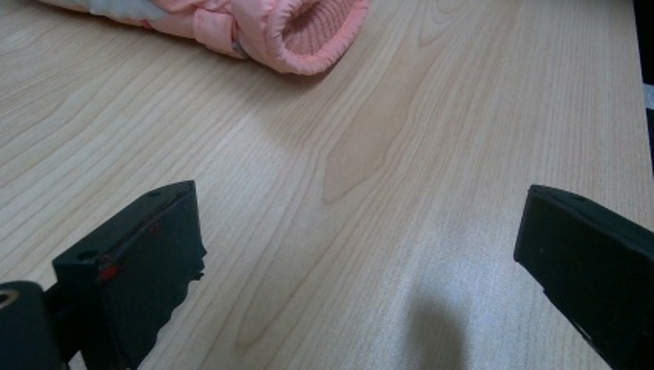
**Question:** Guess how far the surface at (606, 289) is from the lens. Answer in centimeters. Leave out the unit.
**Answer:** 6.5

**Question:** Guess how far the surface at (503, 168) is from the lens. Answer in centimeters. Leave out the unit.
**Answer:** 14.7

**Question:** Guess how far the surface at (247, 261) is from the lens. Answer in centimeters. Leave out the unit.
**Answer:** 11.3

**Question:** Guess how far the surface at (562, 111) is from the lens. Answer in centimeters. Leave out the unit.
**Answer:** 17.3

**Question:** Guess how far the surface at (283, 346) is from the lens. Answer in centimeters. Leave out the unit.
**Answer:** 9.8

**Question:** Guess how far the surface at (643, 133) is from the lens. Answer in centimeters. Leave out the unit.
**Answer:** 17.0

